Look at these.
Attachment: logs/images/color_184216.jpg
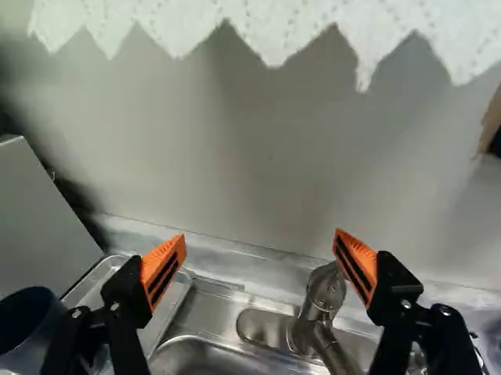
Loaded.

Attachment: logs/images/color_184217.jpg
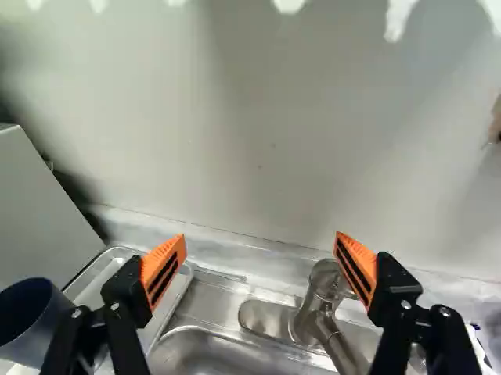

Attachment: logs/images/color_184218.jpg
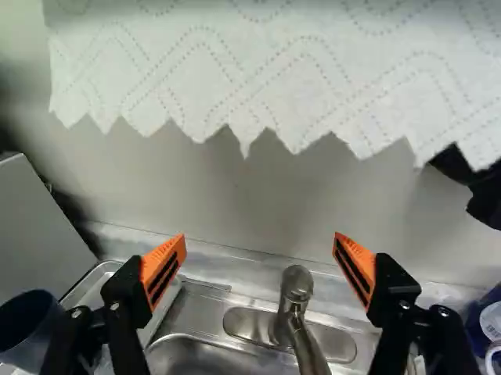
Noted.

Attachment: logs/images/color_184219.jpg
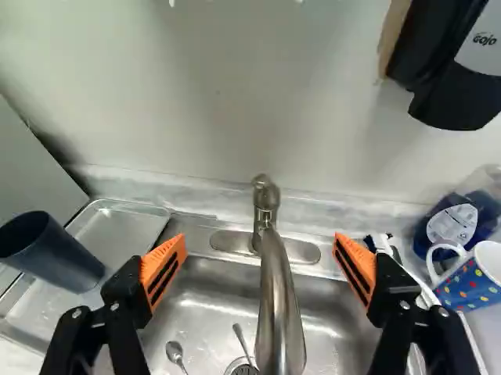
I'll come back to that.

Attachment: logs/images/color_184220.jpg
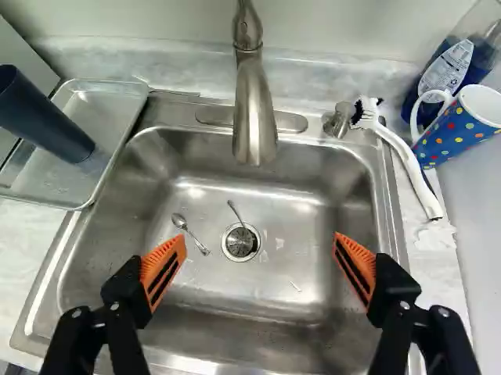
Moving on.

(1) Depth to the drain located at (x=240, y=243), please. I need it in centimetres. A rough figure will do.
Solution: Approximately 54 cm.
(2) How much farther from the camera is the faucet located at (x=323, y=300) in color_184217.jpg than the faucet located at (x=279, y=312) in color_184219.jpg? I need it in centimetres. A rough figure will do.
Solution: 6 cm.
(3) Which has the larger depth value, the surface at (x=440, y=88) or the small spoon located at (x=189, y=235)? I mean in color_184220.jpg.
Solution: The small spoon located at (x=189, y=235).
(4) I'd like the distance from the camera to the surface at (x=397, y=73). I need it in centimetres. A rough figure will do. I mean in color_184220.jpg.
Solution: Approximately 38 cm.
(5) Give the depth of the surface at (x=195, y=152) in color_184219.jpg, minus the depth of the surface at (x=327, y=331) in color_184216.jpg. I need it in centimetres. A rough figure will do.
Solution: 18 cm.
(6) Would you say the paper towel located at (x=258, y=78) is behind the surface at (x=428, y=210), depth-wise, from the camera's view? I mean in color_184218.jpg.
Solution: No.
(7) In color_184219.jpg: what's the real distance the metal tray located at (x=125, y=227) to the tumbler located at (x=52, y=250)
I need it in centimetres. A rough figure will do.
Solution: Approximately 20 cm.
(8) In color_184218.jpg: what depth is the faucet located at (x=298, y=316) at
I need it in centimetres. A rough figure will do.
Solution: Approximately 27 cm.
